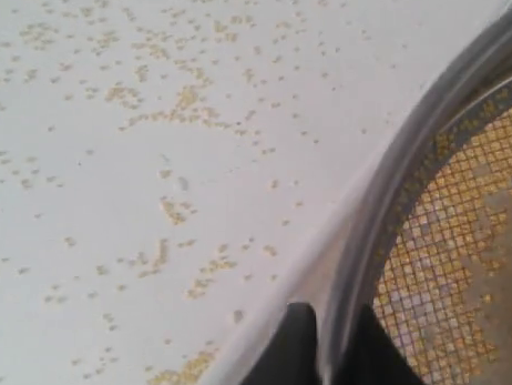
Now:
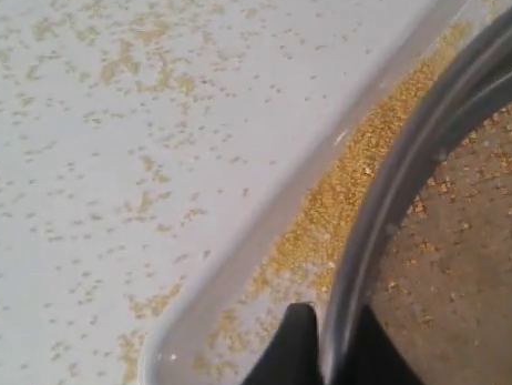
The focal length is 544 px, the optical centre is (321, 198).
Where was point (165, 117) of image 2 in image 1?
[185, 149]
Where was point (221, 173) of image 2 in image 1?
[251, 217]
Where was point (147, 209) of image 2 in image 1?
[166, 262]
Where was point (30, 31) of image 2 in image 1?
[16, 38]
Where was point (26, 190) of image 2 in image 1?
[15, 238]
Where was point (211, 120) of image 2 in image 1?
[239, 154]
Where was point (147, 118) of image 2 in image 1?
[164, 150]
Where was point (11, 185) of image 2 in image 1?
out of view
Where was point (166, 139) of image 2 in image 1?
[187, 176]
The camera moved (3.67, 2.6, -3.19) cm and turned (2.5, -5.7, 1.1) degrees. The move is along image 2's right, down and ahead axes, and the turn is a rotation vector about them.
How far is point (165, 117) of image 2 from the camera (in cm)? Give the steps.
In image 1: (185, 149)
Lens distortion: small
Corrected for the turn = (185, 149) rotated by (-2.5, 5.7, -1.1) degrees = (241, 176)
Shift in x = 241 - 165 = 76 px
Pixels from centre = 241 - 321 = -80 px
Depth = (focal length × move right - pixels from centre × move ahead) / shift = (544 × 3.67 - (-80) × (-3.19)) / 76 = (1996.48 - 255.2) / 76 = 1741.28 / 76 = 22.9 cm
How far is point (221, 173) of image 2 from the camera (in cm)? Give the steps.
In image 1: (251, 217)
Lens distortion: small
Corrected for the turn = (251, 217) rotated by (-2.5, 5.7, -1.1) degrees = (306, 241)
Shift in x = 306 - 221 = 85 px
Pixels from centre = 306 - 321 = -15 px
Depth = (focal length × move right - pixels from centre × move ahead) / shift = (544 × 3.67 - (-15) × (-3.19)) / 85 = (1996.48 - 47.85) / 85 = 1948.63 / 85 = 22.9 cm
